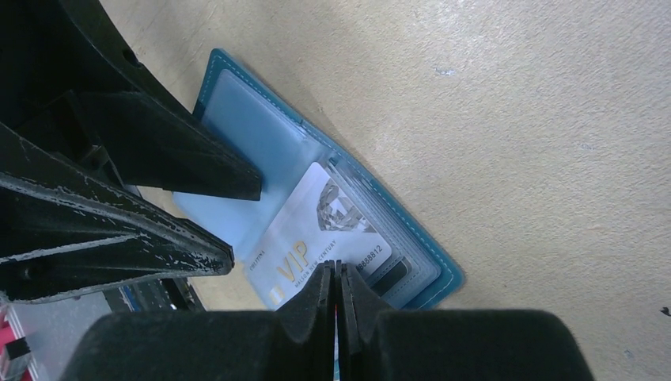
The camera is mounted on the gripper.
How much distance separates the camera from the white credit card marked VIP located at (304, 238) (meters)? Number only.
0.167
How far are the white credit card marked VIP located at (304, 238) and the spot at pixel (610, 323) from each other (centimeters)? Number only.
12.3
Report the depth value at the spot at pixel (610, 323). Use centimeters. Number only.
11.7
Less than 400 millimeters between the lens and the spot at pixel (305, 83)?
yes
